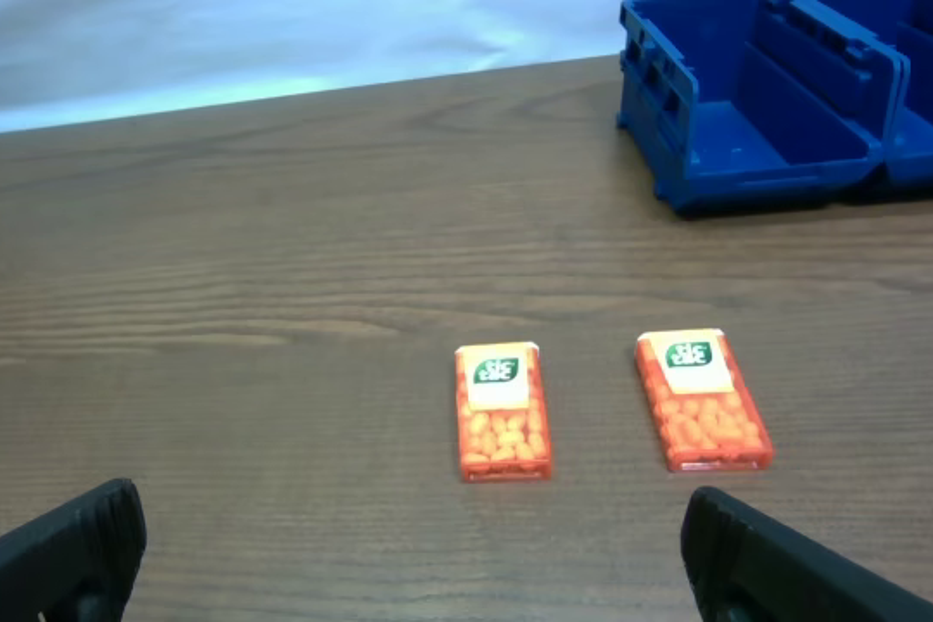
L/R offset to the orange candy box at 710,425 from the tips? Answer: 11.5 cm right
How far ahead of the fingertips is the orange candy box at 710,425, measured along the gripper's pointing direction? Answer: 11.4 cm
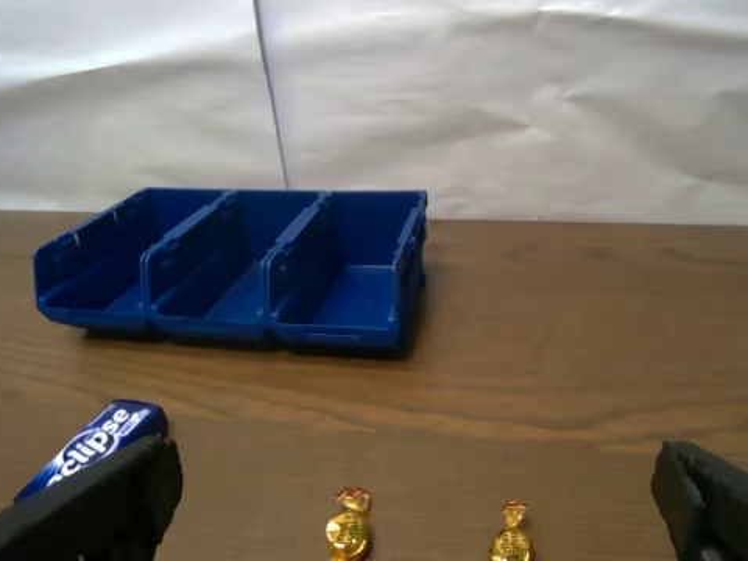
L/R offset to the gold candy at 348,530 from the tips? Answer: 4.0 cm left
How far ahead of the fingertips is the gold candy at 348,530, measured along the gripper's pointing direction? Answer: 9.5 cm
